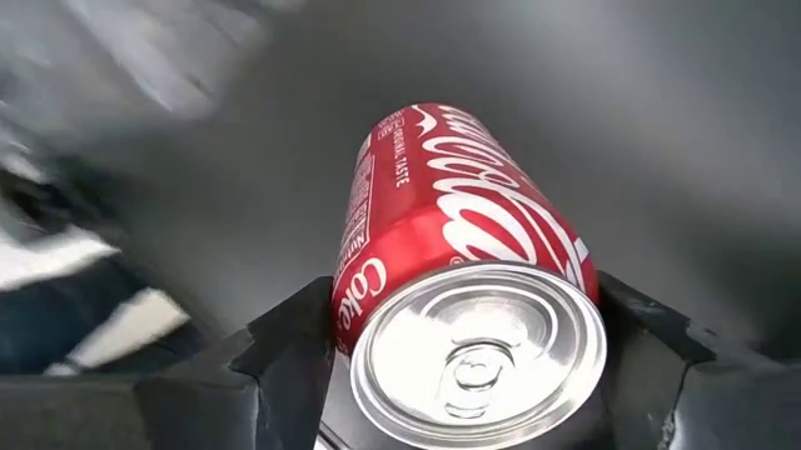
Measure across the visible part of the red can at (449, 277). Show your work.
Real size ~ 5.6 cm
Endpoints: (332, 296), (587, 256)
Apparent size = sqrt((587 - 332)**2 + (296 - 256)**2) = 258 px
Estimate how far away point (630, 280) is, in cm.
26.2
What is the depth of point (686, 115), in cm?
22.8
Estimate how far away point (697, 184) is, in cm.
23.7
